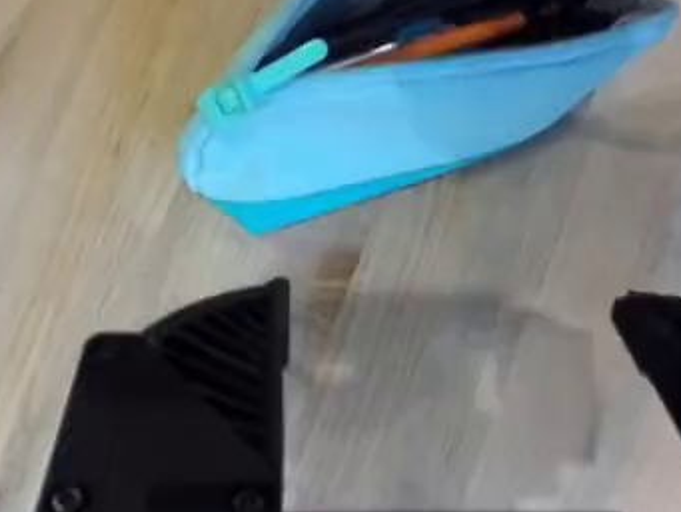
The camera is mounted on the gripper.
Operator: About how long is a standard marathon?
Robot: About 42 kilometres
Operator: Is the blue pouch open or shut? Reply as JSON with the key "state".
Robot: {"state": "open"}
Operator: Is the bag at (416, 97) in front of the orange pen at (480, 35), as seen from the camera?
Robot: Yes
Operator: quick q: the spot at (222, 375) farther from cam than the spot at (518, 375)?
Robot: No
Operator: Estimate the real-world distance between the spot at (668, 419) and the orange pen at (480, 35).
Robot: 20.9 cm
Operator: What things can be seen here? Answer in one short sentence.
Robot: A blue zip pouch with pens or similar items inside sits on a wooden surface, with black gripper parts near the bottom and right edges.
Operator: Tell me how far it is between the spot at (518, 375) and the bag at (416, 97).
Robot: 15.2 cm
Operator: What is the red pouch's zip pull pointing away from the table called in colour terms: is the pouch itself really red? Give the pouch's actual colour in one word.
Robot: Blue
